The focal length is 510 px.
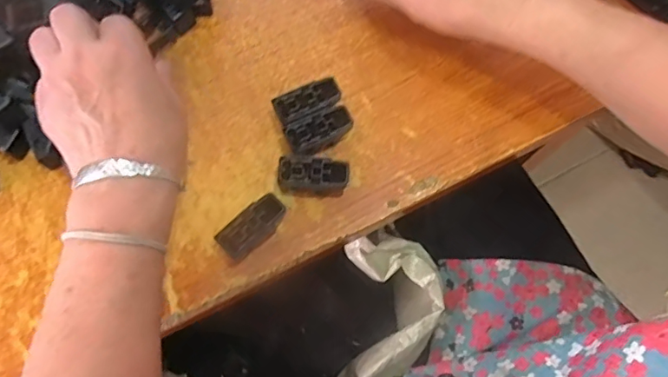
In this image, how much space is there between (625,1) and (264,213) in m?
0.347

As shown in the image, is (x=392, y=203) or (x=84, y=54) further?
(x=392, y=203)

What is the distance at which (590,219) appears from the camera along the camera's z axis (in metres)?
1.033

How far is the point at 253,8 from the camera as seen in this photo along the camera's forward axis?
416 mm

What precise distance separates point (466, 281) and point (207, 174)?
246mm

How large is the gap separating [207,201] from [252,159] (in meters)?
0.045

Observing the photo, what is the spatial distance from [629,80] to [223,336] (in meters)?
0.466

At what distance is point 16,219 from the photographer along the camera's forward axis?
1.174ft

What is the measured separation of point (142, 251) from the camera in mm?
279

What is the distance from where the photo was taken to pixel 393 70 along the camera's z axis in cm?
40.0

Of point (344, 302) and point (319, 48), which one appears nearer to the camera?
point (319, 48)

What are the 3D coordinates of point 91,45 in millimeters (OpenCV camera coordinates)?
(-144, -85, 302)

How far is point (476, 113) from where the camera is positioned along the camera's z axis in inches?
15.43

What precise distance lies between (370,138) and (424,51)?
0.289ft

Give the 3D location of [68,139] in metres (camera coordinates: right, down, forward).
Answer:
(-0.159, -0.029, 0.304)

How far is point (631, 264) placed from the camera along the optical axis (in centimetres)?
100.5

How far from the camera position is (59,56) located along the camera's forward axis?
310 mm

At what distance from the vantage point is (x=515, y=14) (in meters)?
0.322

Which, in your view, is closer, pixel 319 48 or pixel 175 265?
pixel 175 265

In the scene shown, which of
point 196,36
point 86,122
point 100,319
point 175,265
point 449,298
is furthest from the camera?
point 449,298

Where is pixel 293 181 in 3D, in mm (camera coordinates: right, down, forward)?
(-28, -5, 355)

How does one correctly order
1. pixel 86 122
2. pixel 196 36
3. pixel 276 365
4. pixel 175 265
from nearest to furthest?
1. pixel 86 122
2. pixel 175 265
3. pixel 196 36
4. pixel 276 365

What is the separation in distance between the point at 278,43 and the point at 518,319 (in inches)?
11.95
